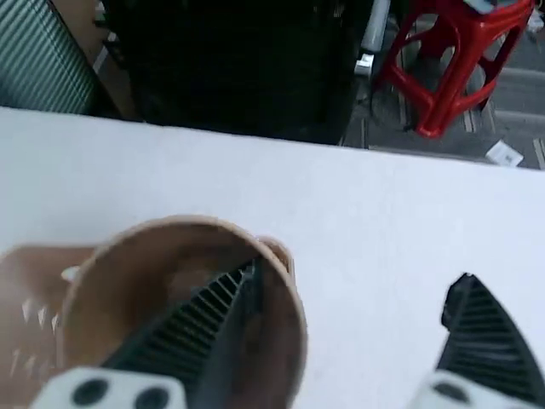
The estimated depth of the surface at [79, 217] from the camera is 14 in.
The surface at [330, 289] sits 14 in from the camera.
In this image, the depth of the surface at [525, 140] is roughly 57 in.
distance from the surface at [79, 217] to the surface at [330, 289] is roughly 10 in
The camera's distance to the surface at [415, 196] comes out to 16 in.
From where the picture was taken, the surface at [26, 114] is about 16 in away.
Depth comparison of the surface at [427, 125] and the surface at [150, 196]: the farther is the surface at [427, 125].
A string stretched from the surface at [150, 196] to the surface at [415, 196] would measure 11 in.
